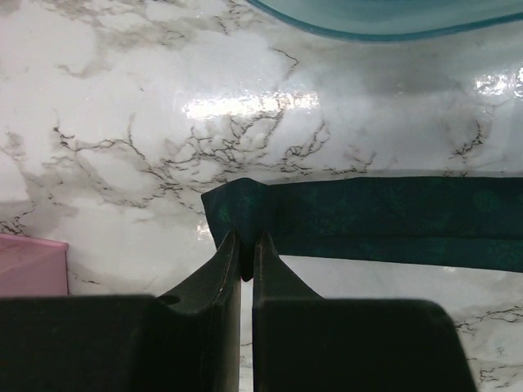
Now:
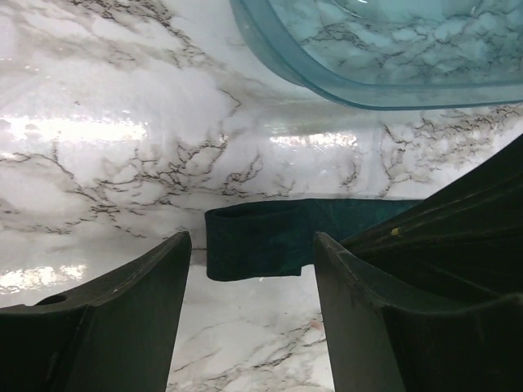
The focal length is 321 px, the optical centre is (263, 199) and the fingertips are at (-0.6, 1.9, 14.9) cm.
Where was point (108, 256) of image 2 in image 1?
[177, 230]
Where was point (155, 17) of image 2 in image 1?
out of view
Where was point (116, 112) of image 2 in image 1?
[172, 93]
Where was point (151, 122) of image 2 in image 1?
[204, 99]
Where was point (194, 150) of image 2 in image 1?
[247, 124]
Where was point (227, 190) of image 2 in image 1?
[286, 166]
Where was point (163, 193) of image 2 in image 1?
[219, 170]
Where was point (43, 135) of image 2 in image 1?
[121, 123]
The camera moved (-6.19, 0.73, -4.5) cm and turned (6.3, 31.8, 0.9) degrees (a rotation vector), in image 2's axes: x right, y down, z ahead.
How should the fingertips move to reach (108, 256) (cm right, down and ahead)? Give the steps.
In image 1: (177, 230)
Lens distortion: small
With the camera's turn undone = (177, 230) rotated by (-6.3, -31.8, -0.9) degrees = (-83, 292)
Shift in x = -83 - 108 = -191 px
Pixels from centre = -83 - 263 = -346 px
Depth = (focal length * move right - pixels from centre * move ahead) / shift = (321 * (-6.19) - (-346) * (-4.5)) / (-191) = (-1986.99 - 1557) / (-191) = -3543.99 / (-191) = 18.6 cm
Right of the camera = (x - centre x) * depth / focal length = (108 - 263) * 18.6 / 321 = -9.0 cm
Down from the camera = (y - centre y) * depth / focal length = (256 - 199) * 18.6 / 321 = 3.3 cm
Offset = (right, down, depth) - fingertips = (-9.0, 3.3, 18.6) - (-0.6, 1.9, 14.9) = (-8.4, 1.4, 3.7) cm
Is that point where the fingertips would close? no
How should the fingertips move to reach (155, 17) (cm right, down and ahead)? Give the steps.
In image 1: out of view, so can't triangulate
Depth ~ 18.3 cm
Right of the camera = (x - centre x) * depth / focal length = (155 - 263) * 18.3 / 321 = -6.2 cm
Down from the camera = (y - centre y) * depth / focal length = (17 - 199) * 18.3 / 321 = -10.4 cm
Offset = (right, down, depth) - fingertips = (-6.2, -10.4, 18.3) - (-0.6, 1.9, 14.9) = (-5.6, -12.3, 3.4) cm
Is that point where the fingertips would close? no
